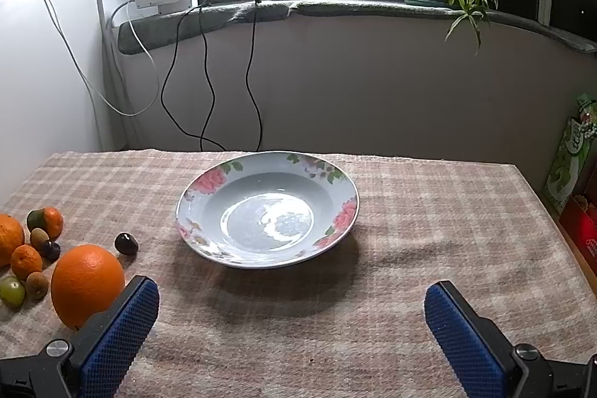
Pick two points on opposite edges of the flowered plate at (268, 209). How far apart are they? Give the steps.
Real size ~ 17.5 cm
Edges: (176, 220), (358, 200)
Size in the image = sqrt((358 - 176)**2 + (220 - 200)**2) = 183 px
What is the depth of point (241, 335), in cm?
22.4
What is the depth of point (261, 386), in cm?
19.0
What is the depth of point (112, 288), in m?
0.215
